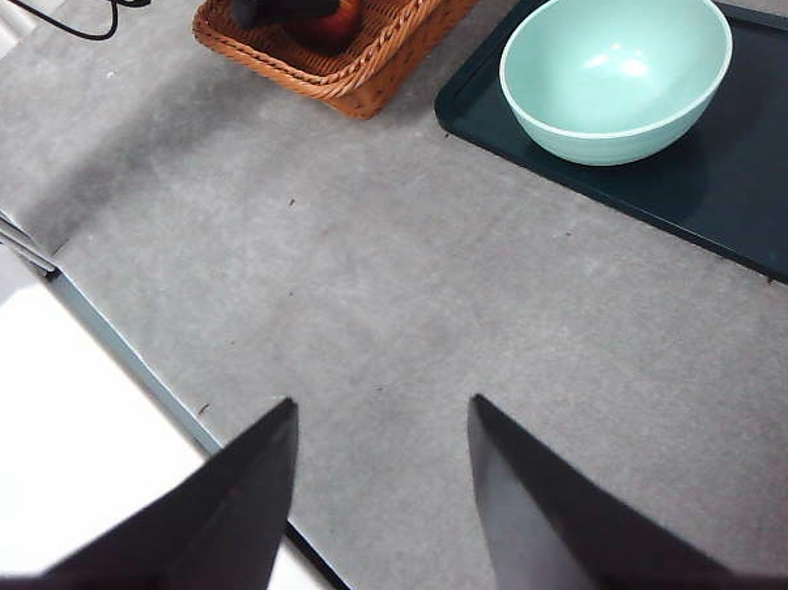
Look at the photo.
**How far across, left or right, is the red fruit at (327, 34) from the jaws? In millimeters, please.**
Just about 41 millimeters left.

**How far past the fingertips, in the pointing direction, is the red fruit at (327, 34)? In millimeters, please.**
Around 392 millimeters forward.

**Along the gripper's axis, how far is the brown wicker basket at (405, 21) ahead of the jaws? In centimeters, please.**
The brown wicker basket at (405, 21) is 32.5 centimeters ahead.

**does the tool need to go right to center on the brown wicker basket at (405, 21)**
yes

